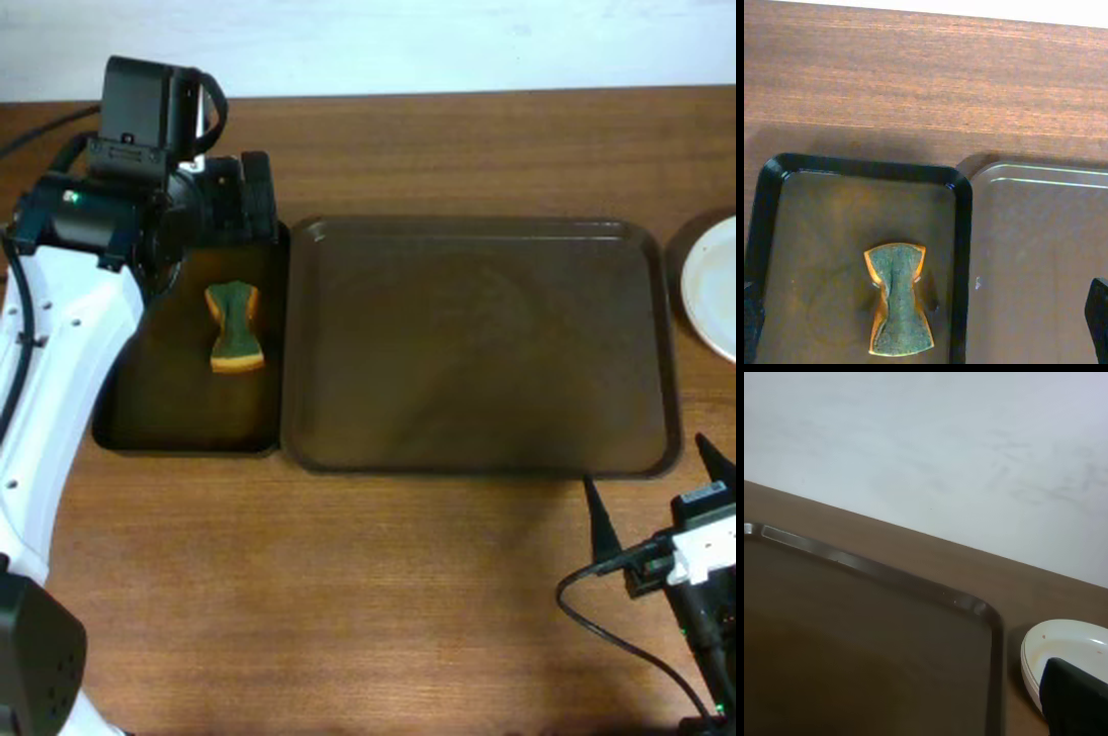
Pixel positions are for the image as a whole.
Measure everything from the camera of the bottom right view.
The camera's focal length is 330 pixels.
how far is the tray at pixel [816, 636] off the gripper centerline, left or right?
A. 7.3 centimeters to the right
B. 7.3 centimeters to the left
B
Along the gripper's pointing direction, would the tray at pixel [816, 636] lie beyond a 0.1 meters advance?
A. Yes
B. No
A
